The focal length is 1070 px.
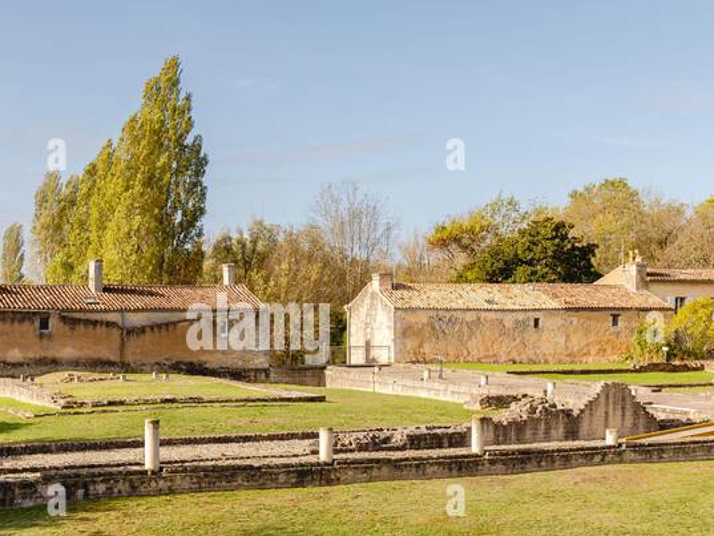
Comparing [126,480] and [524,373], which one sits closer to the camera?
[126,480]

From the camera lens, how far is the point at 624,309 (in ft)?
178

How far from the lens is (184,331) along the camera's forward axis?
47.4 metres

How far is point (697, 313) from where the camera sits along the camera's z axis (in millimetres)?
50855

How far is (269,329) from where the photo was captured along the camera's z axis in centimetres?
5046

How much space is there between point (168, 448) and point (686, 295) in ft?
139

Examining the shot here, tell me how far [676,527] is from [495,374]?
29.2 metres

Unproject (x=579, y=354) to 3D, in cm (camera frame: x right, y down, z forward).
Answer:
(1085, 434, 5390)

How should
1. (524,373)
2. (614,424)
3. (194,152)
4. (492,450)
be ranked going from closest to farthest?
1. (492,450)
2. (614,424)
3. (524,373)
4. (194,152)

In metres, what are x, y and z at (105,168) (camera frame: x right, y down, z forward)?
(-13.63, -5.37, 58.08)

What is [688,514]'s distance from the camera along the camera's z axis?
615 inches

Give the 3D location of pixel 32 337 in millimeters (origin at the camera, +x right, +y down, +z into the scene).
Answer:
(-13762, 2893, 44507)

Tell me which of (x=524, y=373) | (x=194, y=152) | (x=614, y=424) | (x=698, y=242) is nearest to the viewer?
(x=614, y=424)

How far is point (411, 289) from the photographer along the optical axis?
53477 millimetres

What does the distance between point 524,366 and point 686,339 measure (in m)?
7.79

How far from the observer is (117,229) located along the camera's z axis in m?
53.3

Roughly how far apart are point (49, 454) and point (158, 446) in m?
2.31

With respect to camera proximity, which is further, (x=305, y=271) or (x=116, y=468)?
(x=305, y=271)

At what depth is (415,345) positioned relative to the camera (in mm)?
51198

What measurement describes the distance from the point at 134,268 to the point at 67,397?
21.9 metres

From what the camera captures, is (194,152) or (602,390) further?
(194,152)

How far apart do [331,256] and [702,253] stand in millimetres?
28375

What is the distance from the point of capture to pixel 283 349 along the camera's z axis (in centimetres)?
5088
